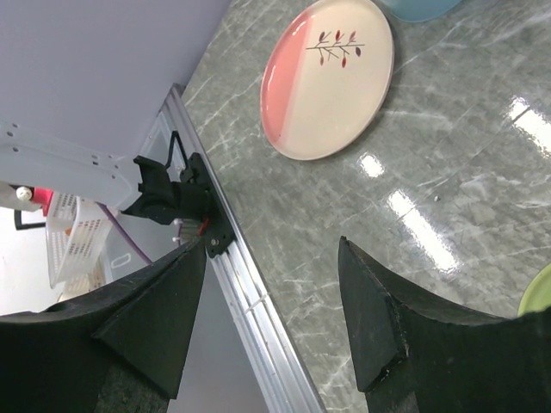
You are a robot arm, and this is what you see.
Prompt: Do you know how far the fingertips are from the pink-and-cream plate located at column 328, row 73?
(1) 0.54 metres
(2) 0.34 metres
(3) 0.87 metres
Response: 2

